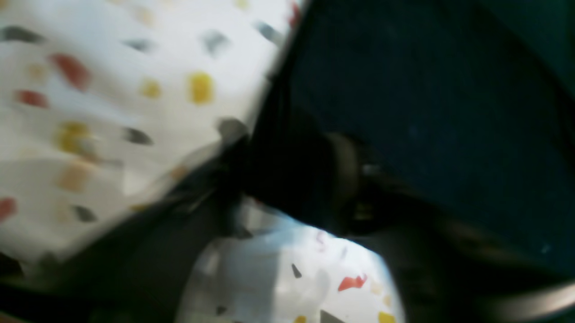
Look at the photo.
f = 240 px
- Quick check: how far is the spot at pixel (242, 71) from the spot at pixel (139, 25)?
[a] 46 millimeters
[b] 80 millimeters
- a
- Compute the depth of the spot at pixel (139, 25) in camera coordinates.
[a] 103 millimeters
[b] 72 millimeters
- a
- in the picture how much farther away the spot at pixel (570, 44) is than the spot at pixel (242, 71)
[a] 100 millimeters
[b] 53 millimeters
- b
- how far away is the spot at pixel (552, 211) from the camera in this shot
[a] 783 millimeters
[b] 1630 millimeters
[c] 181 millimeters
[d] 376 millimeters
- c
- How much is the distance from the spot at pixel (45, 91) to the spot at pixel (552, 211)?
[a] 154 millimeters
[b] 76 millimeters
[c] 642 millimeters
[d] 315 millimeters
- d
